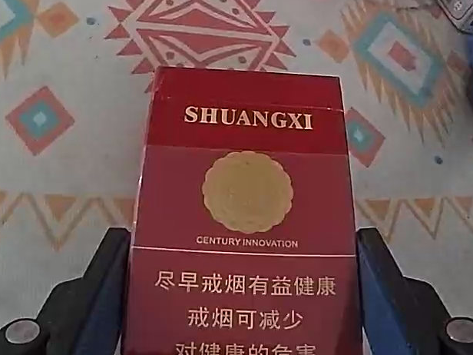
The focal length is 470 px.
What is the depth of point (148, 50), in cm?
17.1
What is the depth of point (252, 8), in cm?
20.0
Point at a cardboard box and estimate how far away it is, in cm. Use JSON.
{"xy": [244, 262], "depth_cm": 10.7}
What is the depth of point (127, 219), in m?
0.134
